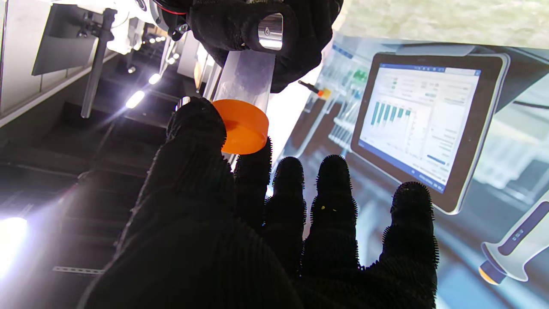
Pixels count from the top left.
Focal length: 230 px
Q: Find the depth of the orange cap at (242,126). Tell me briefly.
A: 12.3 cm or so.
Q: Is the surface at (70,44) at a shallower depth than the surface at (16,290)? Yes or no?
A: yes
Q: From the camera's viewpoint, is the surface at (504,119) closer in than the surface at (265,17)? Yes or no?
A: no
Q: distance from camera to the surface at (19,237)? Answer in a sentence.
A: The camera is 212.4 cm from the surface at (19,237).
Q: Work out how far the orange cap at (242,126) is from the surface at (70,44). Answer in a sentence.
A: My estimate is 125.7 cm.
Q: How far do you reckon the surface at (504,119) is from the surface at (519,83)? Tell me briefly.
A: Close to 8.2 cm.
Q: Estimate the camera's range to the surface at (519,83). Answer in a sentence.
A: It's about 49.7 cm away.
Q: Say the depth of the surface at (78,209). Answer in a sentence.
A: The depth is 291.8 cm.
